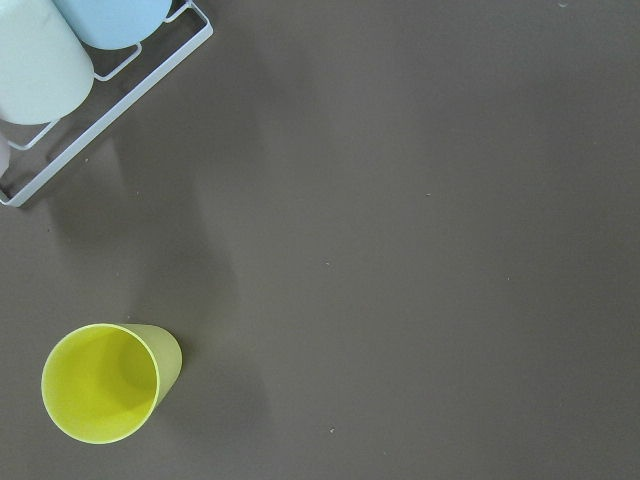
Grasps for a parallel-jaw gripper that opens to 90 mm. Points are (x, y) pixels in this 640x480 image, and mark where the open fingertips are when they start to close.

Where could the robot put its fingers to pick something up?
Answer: [[92, 314], [146, 434]]

